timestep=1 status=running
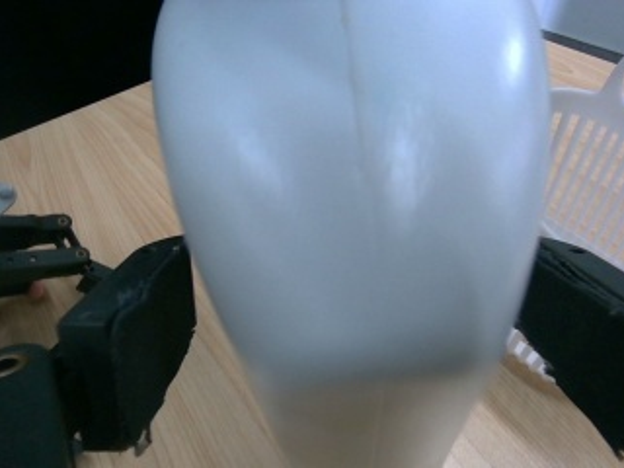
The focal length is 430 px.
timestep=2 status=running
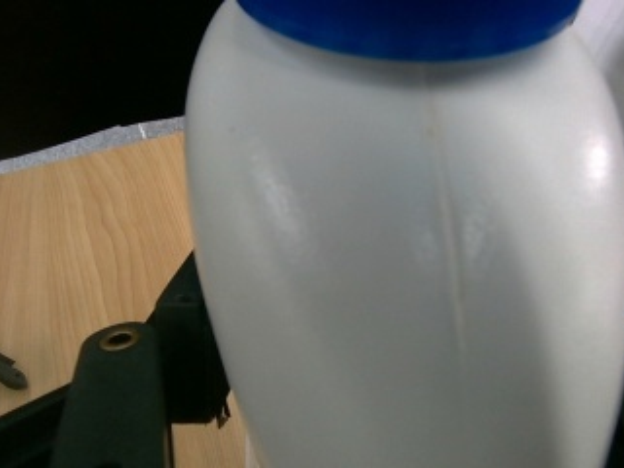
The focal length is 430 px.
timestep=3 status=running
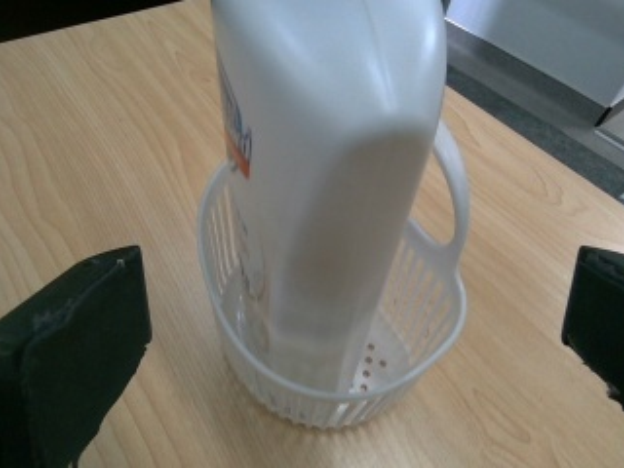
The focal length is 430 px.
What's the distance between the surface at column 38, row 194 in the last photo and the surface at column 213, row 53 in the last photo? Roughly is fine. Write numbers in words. Twenty-three centimetres.
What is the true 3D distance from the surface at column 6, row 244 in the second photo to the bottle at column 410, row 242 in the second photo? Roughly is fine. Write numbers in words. Forty-eight centimetres.
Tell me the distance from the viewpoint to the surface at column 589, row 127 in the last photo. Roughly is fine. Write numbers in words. One hundred thirty-nine centimetres.
